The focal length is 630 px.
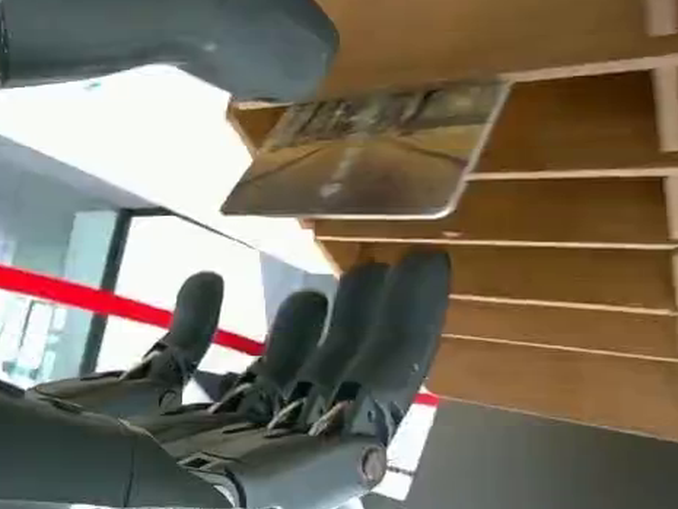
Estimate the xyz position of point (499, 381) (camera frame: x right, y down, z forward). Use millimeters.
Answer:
(59, 47, 231)

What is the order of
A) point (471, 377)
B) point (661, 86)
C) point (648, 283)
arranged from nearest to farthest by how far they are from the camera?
1. point (661, 86)
2. point (648, 283)
3. point (471, 377)

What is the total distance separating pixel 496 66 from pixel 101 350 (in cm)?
407.3

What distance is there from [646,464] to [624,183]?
148mm

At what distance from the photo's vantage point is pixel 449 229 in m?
0.176

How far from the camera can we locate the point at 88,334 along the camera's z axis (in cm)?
397.3

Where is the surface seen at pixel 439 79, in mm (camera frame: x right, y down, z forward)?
(21, -36, 133)

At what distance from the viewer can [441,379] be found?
0.243 meters

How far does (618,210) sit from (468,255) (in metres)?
0.053

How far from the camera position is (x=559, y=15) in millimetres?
123

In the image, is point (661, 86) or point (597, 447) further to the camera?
point (597, 447)

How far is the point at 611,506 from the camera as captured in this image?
0.813 ft

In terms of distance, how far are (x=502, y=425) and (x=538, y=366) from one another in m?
0.074

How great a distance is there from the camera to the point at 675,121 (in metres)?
0.120

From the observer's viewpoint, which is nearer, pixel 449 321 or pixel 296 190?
pixel 296 190

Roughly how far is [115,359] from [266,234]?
344.9 centimetres

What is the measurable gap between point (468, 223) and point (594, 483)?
148 mm

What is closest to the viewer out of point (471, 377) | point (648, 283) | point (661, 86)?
point (661, 86)

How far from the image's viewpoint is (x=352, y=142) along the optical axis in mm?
135

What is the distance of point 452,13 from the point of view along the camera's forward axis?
137 mm

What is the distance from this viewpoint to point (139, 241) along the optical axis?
406.7 centimetres

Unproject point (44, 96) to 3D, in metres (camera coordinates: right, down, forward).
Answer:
(-0.181, -0.097, 0.389)

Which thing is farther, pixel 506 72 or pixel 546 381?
pixel 546 381
